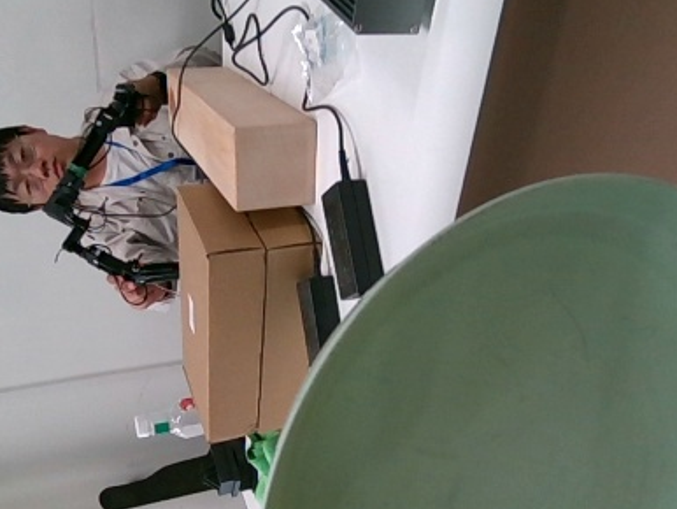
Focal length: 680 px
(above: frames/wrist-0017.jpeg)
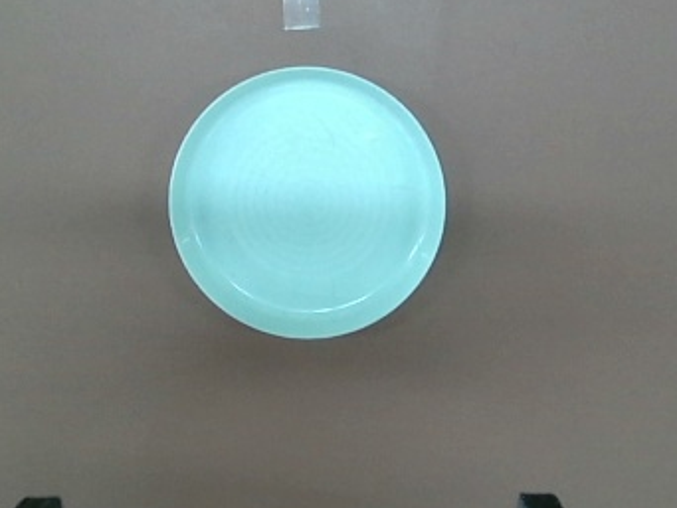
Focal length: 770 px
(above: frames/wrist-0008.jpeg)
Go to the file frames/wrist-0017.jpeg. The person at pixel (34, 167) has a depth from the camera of 1.50m.
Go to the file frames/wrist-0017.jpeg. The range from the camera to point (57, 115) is 1.78m.
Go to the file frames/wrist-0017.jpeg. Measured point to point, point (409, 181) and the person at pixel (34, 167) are 1.20m apart.
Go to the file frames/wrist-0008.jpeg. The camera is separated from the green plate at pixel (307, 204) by 0.53m.
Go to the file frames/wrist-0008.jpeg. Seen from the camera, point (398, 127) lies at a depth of 0.51m.
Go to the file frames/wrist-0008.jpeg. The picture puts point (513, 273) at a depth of 0.54m.
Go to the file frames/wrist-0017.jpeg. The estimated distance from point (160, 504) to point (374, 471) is 2.53m.
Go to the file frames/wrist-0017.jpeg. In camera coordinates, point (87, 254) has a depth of 1.47m.
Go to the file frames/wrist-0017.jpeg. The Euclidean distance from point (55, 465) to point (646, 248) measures 2.53m.
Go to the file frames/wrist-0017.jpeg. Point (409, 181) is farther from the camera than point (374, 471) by 0.39m.
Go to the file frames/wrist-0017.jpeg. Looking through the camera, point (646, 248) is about 0.18m away.
